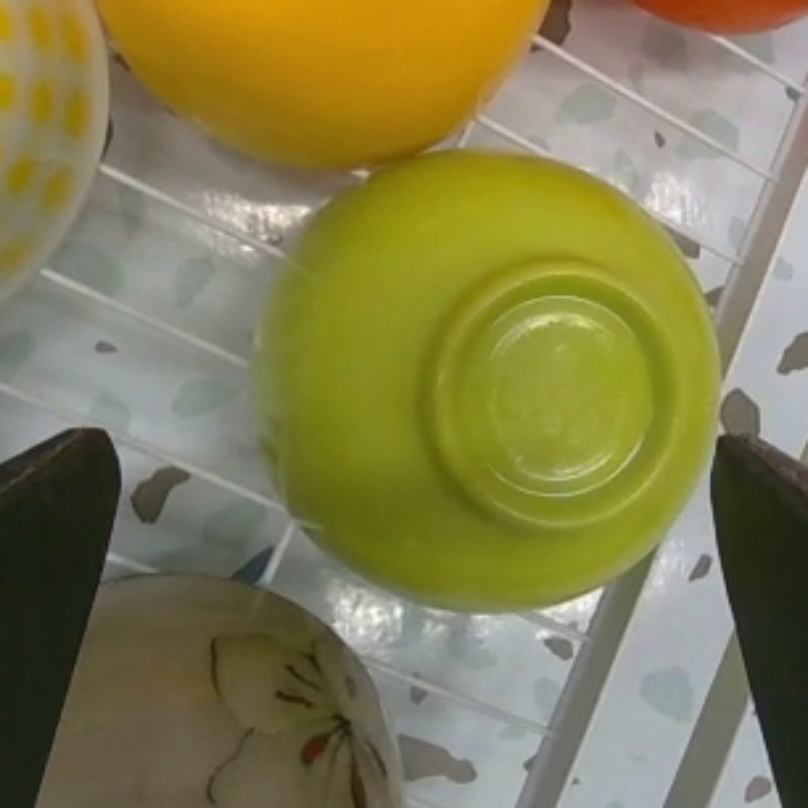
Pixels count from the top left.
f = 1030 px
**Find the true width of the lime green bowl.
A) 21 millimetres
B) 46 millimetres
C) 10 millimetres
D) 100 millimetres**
D

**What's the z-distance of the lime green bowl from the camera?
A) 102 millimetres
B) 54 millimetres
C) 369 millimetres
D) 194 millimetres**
D

